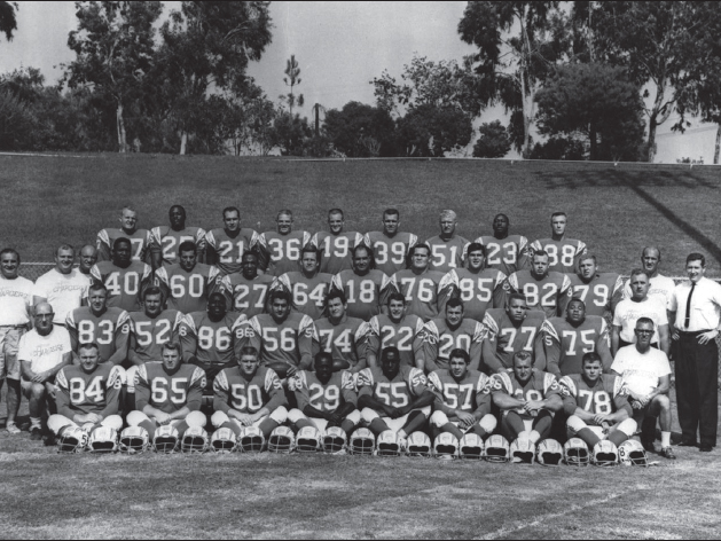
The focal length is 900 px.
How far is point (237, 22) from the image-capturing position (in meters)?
13.0

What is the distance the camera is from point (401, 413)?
784 centimetres

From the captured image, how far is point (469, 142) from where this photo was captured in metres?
15.8

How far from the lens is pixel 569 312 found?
8.26m

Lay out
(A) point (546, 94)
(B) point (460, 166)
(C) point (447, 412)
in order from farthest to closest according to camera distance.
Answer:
(B) point (460, 166) → (A) point (546, 94) → (C) point (447, 412)

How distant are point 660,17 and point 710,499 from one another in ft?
65.5

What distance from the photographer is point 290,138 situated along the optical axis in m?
18.9

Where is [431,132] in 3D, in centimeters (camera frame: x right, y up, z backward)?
(116, 225, -1464)

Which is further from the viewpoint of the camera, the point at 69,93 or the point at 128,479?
the point at 69,93

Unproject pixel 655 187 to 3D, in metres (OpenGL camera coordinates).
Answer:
(7.63, 2.15, -23.29)

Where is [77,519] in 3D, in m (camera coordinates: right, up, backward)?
(-1.69, -1.49, -5.33)

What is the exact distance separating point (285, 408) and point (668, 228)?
45.5 ft

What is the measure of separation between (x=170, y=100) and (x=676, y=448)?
15.3 meters

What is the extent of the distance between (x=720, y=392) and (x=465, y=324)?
4.63 m

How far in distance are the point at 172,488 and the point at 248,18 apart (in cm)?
845

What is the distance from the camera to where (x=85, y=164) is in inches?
1026

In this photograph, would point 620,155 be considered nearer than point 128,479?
No

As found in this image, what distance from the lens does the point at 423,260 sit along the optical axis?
8927 millimetres

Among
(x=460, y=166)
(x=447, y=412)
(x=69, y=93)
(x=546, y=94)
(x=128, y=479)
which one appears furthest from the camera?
(x=69, y=93)

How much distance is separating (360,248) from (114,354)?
102 inches

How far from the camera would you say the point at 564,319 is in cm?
839

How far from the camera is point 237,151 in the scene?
73.8 feet

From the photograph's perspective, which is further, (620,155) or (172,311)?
(620,155)
